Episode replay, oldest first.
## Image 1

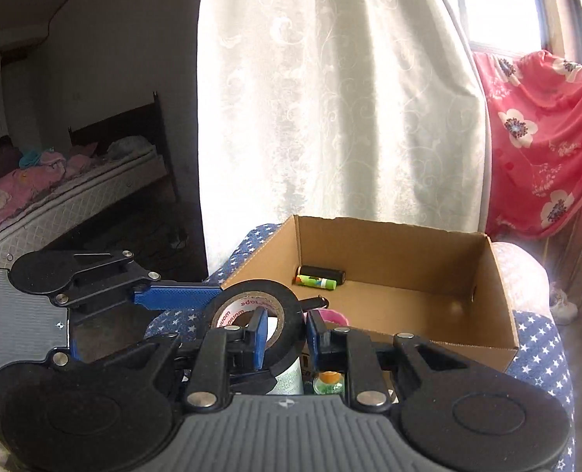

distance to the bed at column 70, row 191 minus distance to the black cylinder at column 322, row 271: 1.0 metres
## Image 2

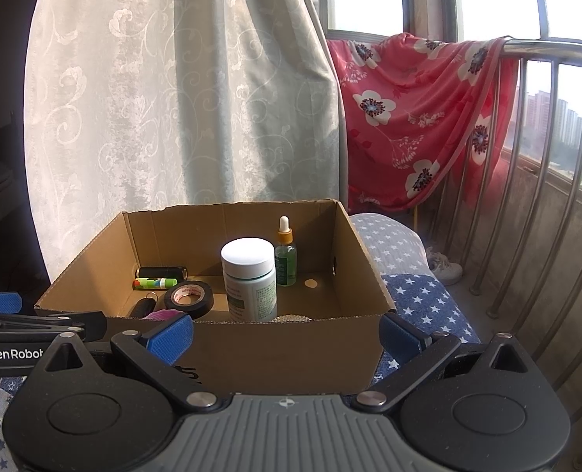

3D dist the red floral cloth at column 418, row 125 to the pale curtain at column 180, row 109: 1.0 metres
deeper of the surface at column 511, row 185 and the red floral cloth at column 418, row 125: the red floral cloth at column 418, row 125
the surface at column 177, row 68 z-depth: 0.8 metres
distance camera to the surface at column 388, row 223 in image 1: 0.4 metres
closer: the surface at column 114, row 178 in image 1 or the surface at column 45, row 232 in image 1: the surface at column 45, row 232 in image 1
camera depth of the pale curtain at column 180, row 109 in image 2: 0.8 metres
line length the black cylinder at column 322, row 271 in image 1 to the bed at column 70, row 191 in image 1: 1.8 metres
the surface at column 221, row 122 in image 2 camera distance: 0.9 metres
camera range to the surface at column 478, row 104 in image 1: 0.8 metres
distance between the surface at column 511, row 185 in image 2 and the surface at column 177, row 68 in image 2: 1.2 metres
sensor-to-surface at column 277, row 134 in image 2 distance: 1.0 metres
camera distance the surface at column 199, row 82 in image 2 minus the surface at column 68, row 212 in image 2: 0.4 metres
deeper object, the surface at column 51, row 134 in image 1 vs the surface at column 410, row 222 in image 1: the surface at column 51, row 134 in image 1
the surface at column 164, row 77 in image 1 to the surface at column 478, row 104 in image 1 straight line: 2.1 metres
